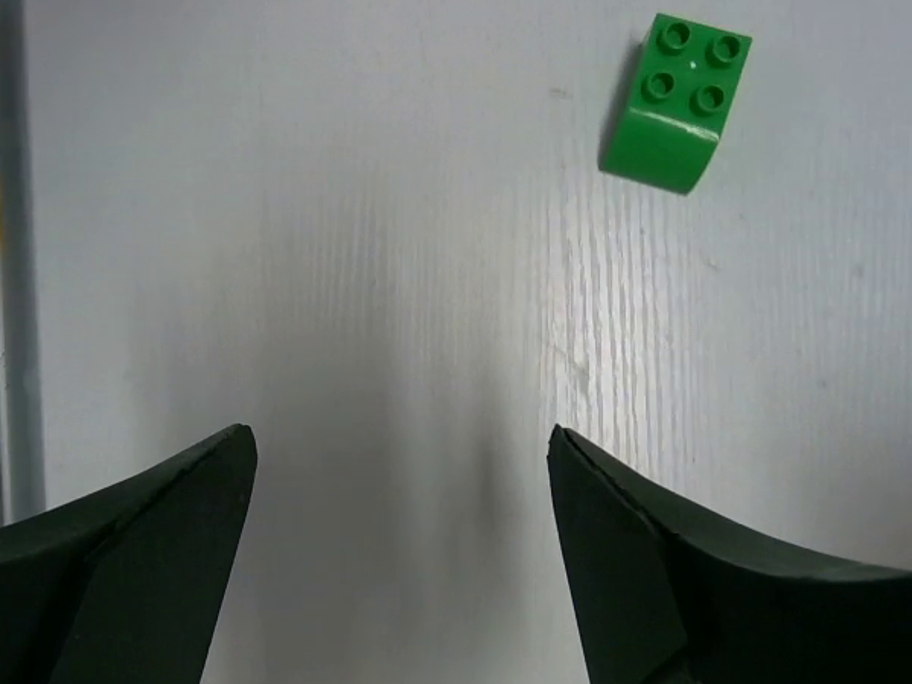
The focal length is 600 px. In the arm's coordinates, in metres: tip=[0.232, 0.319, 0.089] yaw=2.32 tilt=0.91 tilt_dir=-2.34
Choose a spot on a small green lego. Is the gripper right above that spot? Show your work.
Small green lego: pixel (663, 143)
Going straight down, the gripper lands at: (420, 423)
Offset right in the image: about 0.082 m
Offset up in the image: about 0.096 m
Image right, in the arm's axes = (cos(yaw), sin(yaw)) = (cos(2.32), sin(2.32)) = (-0.681, 0.732)
Image up, in the arm's axes = (-sin(yaw), cos(yaw)) = (-0.732, -0.681)
Move = offset right * image right + offset up * image up = 0.082 * (-0.681, 0.732) + 0.096 * (-0.732, -0.681) = (-0.126, -0.005) m
New position = tip + move = (0.232, 0.319) + (-0.126, -0.005) = (0.106, 0.314) m
Length of the move = sqrt((-0.126)^2 + (-0.005)^2) = 0.126 m
Lined up (within 0.02 m)? 0.126 >= 0.02, so no
